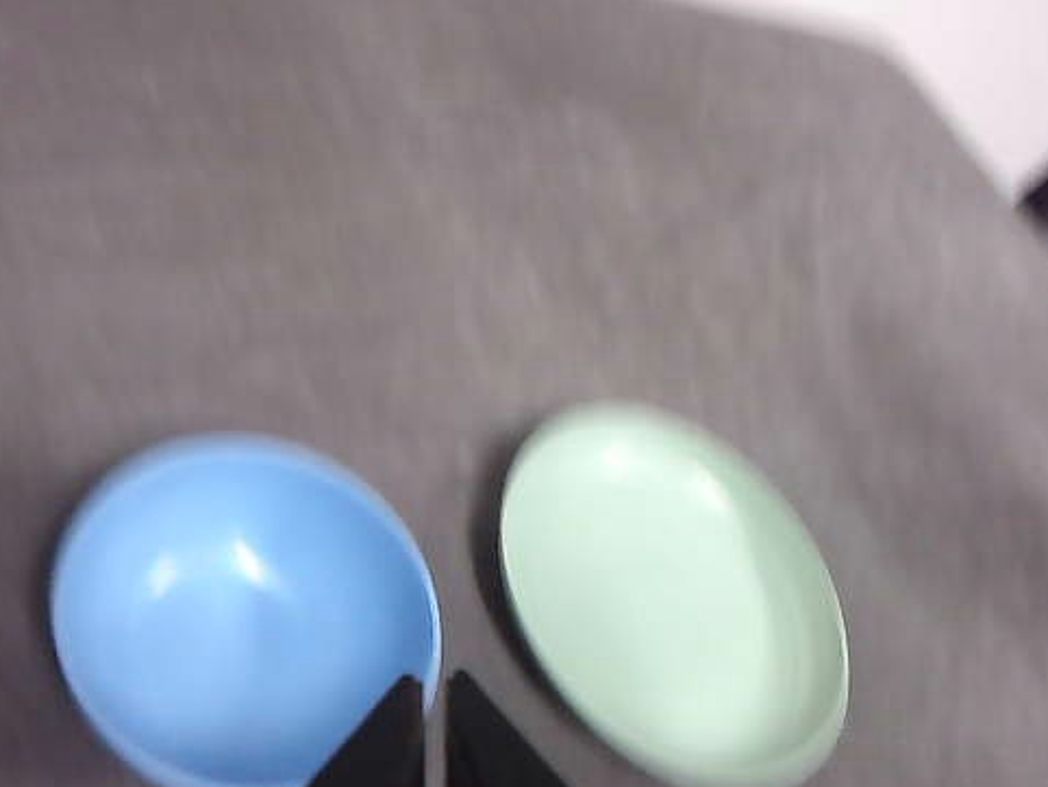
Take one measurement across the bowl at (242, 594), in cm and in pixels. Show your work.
True size ≈ 13.5 cm
Opposite edges: (85, 716), (388, 507)
Apparent size = √((388 - 85)² + (716 - 507)²) = 368 px
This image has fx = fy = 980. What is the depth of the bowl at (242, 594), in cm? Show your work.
Depth = focal length · true size / apparent size = 980 · 13.5 / 368 = 36.0 cm
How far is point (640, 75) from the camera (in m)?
0.794
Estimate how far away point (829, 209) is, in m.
0.815
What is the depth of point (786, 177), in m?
0.812
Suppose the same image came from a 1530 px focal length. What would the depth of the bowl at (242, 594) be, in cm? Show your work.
Depth = focal length · true size / apparent size = 1530 · 13.5 / 368 = 56.1 cm
